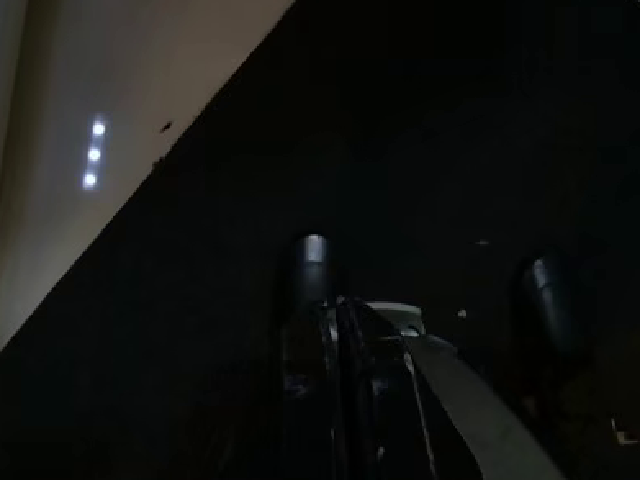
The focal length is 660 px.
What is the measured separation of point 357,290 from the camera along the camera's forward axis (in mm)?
667

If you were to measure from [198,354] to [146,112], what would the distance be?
0.24 m

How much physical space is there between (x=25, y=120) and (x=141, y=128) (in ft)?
0.37

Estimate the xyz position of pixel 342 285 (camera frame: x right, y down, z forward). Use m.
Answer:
(0.022, 0.046, 0.656)

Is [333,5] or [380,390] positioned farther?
[333,5]

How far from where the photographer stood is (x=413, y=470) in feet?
0.23

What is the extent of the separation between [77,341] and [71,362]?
22mm

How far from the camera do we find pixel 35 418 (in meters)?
0.61

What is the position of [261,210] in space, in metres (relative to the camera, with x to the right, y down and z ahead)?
(-0.058, -0.029, 0.642)

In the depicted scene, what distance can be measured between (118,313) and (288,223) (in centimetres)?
18.8

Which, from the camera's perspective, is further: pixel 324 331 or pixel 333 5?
pixel 333 5

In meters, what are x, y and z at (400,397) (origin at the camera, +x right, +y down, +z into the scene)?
(0.010, 0.019, 0.079)

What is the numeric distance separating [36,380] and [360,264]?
336mm

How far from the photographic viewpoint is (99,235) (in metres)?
0.63

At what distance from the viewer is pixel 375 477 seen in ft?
0.23

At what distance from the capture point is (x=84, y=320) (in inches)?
24.50

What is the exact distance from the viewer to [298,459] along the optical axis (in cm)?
7.5

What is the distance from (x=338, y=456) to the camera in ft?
0.24

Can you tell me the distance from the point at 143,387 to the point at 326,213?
0.25 meters

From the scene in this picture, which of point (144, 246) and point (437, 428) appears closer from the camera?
point (437, 428)

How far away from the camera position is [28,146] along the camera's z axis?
617 millimetres
